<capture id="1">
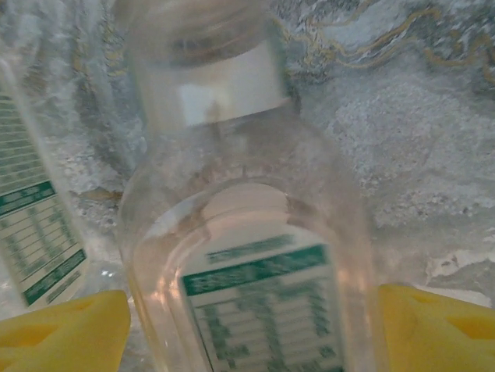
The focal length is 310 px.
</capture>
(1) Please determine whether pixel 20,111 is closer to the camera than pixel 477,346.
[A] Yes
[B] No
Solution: B
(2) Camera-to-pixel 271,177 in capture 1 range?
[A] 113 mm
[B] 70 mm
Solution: A
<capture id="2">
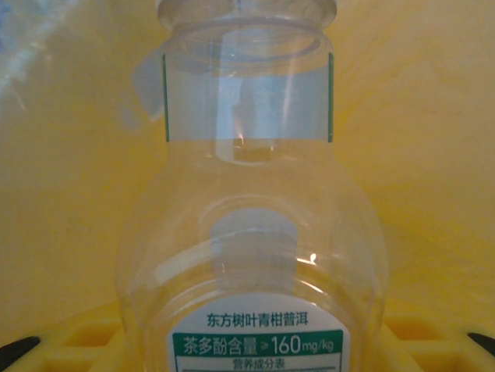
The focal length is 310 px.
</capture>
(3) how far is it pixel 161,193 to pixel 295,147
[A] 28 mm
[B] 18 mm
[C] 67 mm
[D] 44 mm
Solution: C
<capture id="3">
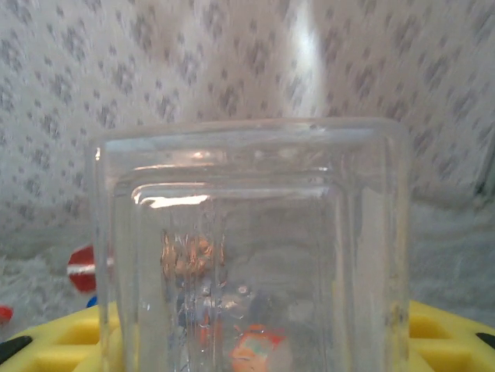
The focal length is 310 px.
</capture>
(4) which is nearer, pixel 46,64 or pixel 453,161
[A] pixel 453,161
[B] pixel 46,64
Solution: B
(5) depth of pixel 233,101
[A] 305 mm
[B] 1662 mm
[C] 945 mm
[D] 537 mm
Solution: D
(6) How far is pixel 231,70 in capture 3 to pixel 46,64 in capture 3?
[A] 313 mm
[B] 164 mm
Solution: A
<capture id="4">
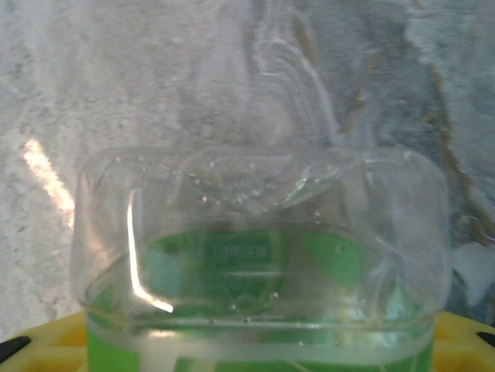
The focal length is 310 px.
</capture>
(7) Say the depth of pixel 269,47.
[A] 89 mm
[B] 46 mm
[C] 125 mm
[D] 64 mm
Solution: A
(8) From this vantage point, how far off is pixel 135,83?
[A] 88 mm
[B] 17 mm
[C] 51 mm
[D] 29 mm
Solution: A
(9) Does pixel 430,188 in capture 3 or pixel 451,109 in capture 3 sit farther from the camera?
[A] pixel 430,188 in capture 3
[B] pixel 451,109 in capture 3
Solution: A
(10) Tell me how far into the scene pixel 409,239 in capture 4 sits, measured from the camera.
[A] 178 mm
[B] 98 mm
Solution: B
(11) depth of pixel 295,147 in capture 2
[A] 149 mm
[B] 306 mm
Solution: A
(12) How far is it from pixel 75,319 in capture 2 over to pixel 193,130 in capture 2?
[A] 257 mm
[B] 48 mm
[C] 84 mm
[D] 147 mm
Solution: C
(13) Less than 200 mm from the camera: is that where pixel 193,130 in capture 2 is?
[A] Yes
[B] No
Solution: A
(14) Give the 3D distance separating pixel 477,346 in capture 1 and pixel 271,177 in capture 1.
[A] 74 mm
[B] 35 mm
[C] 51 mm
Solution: A
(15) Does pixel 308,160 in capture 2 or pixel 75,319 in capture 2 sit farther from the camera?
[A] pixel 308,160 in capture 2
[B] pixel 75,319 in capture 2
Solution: A
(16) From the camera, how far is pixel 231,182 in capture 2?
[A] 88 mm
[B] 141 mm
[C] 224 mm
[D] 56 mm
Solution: B
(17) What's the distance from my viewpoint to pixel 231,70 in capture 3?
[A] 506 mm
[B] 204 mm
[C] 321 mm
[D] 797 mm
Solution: A
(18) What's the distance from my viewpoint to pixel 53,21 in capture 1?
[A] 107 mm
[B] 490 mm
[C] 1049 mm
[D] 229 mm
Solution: A
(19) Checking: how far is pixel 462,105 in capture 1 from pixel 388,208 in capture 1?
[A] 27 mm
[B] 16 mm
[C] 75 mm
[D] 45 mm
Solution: D
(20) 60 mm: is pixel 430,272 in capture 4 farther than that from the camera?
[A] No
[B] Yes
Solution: B
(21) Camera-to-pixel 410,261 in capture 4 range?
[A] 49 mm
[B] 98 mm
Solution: B
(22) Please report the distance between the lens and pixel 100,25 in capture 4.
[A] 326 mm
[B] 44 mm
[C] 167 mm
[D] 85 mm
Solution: D
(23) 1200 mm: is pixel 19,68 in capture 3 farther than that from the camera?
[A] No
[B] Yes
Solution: A
